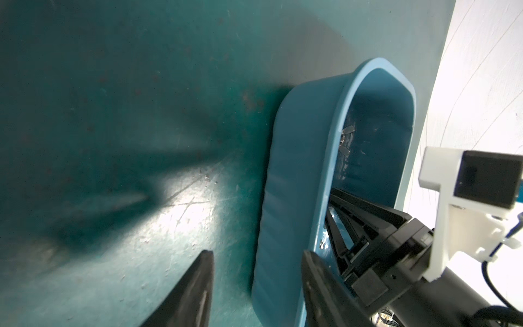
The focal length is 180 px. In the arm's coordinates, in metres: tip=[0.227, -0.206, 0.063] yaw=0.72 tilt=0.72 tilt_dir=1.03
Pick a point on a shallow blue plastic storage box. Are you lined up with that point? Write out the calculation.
Shallow blue plastic storage box: pixel (380, 92)
Going straight down, the gripper lands at: (213, 217)
Offset right in the image ≈ 0.147 m
Offset up in the image ≈ 0.084 m
Image right, in the arm's axes = (cos(yaw), sin(yaw)) = (cos(0.72), sin(0.72)) = (0.752, 0.659)
Image up, in the arm's axes = (-sin(yaw), cos(yaw)) = (-0.659, 0.752)
Move = offset right × image right + offset up × image up = 0.147 × (0.752, 0.659) + 0.084 × (-0.659, 0.752) = (0.055, 0.160) m
Goal = tip + move = (0.227, -0.206) + (0.055, 0.160) = (0.282, -0.046) m
Length of the move = √(0.055² + 0.160²) = 0.169 m
Lined up (within 0.02 m)? 0.169 ≥ 0.02, so no
